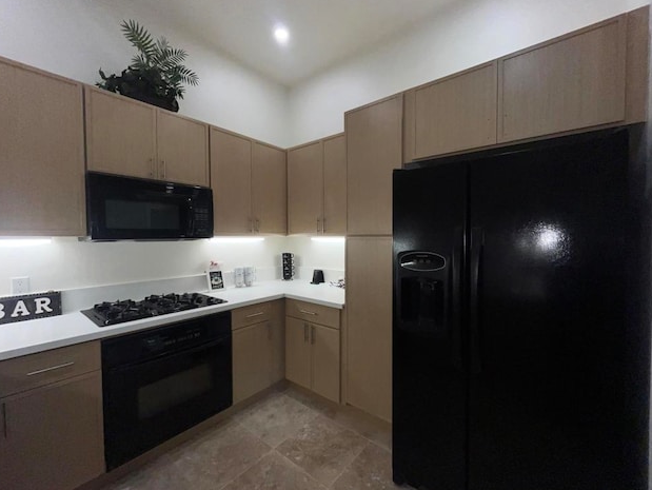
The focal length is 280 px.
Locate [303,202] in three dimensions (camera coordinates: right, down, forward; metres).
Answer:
(-0.21, -0.41, 2.77)

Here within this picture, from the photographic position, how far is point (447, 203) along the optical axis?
1.38 m

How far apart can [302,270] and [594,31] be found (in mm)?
2728

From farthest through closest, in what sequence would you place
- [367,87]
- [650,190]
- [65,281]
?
[367,87], [65,281], [650,190]

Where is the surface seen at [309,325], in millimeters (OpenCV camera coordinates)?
(-139, 674, 2371)

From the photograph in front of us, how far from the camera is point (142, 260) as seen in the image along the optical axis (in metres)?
2.24

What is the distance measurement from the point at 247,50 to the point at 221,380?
9.55 ft

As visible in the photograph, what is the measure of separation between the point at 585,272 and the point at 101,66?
3.09 meters

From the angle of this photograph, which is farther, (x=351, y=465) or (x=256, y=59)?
(x=256, y=59)

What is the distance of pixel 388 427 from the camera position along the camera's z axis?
6.61ft

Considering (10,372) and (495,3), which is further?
(495,3)

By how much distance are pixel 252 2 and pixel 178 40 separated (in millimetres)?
783

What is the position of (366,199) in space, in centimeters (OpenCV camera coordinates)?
(28, -32, 199)

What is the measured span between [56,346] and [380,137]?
2.13 meters

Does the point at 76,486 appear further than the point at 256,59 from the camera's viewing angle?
No

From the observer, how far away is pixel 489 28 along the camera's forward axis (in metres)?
2.07

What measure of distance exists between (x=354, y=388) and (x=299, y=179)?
1912 millimetres

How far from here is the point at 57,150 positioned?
159 cm

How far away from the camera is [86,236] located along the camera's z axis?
5.61 feet

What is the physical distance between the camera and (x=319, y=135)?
3083 mm

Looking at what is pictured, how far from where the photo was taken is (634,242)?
1036 mm

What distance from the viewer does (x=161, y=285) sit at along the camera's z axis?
7.63ft

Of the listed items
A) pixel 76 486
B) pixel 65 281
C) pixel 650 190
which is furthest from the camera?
pixel 65 281
